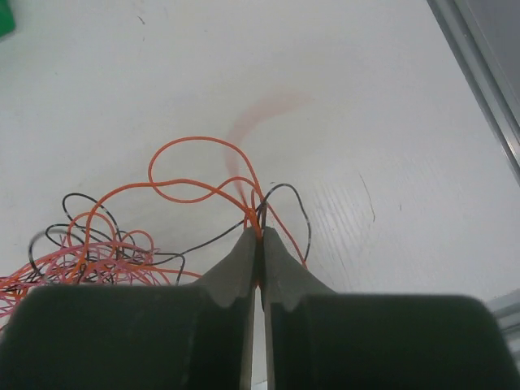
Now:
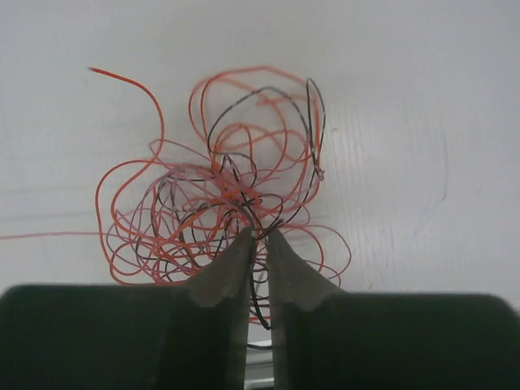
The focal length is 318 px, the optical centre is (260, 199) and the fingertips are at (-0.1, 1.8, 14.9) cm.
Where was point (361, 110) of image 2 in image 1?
[284, 164]
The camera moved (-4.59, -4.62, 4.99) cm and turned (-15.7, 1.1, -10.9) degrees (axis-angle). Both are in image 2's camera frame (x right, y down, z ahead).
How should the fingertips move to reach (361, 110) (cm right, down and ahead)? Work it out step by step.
Same point in image 1: (284, 164)
Lens distortion: small
Without the rotation = (284, 164) rotated by (15.7, -1.1, 10.9) degrees = (295, 76)
Shift in x = 295 - 361 = -66 px
Pixels from centre = 295 - 260 = 35 px
Depth = (focal length × move right - pixels from centre × move ahead) / shift = (318 × (-4.59) - 35 × 4.99) / (-66) = (-1459.62 - 174.65) / (-66) = -1634.27 / (-66) = 24.8 cm
Right of the camera = (x - centre x) × depth / focal length = (361 - 260) × 24.8 / 318 = 7.9 cm
Down from the camera = (y - centre y) × depth / focal length = (110 - 199) × 24.8 / 318 = -6.9 cm
Offset = (right, down, depth) - fingertips = (7.9, -6.9, 24.8) - (-0.1, 1.8, 14.9) = (8.0, -8.7, 9.9) cm
Between the fingers? no
